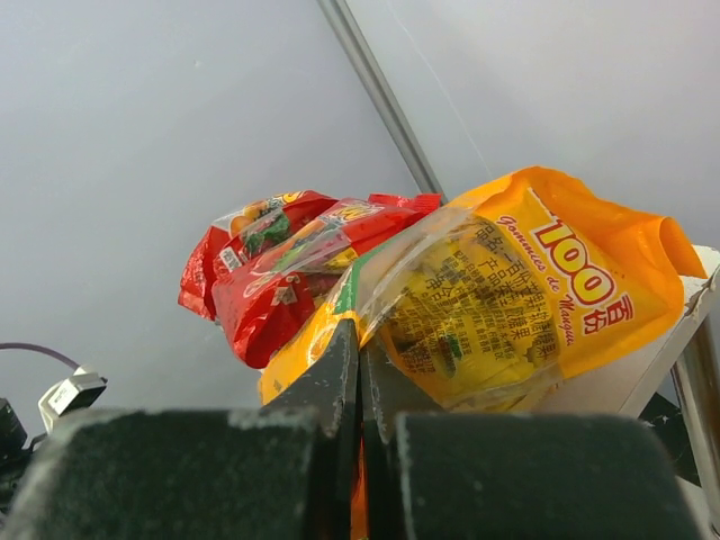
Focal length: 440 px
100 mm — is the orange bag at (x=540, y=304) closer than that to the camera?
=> No
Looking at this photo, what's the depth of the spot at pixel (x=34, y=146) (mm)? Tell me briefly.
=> The spot at pixel (x=34, y=146) sits about 627 mm away.
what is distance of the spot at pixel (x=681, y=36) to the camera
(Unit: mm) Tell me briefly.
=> 237 mm or so.
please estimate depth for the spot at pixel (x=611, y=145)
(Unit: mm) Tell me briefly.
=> It's roughly 335 mm from the lens.
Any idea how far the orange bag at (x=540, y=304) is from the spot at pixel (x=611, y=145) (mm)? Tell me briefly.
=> Straight line: 265 mm.
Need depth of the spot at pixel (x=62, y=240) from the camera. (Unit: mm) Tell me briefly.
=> Its depth is about 682 mm.
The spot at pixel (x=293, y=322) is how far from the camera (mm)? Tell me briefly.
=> Looks like 284 mm.
